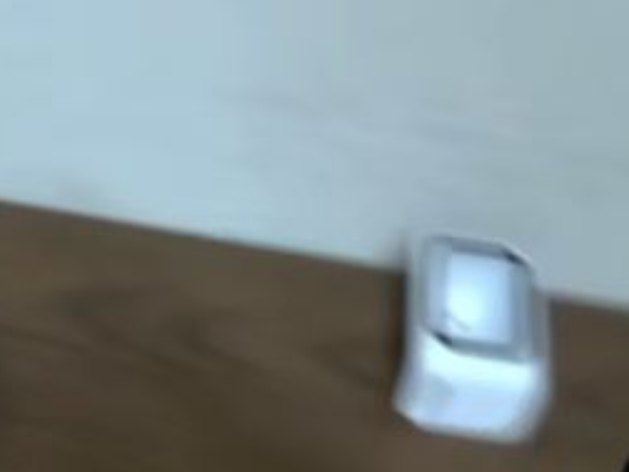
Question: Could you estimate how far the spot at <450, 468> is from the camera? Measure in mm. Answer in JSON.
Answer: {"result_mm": 573}

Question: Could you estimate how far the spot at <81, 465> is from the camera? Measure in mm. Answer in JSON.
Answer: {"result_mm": 509}

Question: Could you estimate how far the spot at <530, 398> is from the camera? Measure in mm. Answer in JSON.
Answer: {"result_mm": 566}

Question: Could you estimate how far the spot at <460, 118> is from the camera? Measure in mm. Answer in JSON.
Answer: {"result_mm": 599}

